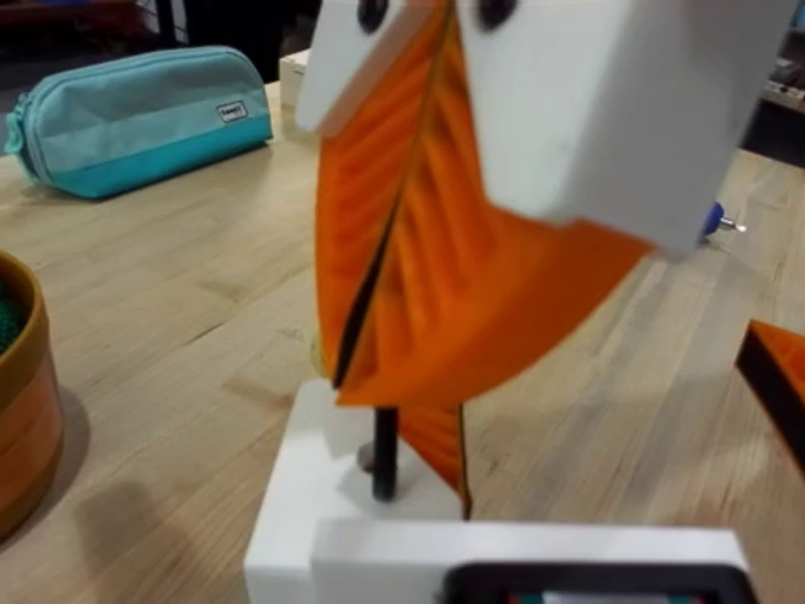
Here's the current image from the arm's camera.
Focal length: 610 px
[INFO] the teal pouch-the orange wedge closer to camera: The orange wedge
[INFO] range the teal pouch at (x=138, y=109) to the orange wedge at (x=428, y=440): 507 mm
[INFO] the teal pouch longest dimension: 221 mm
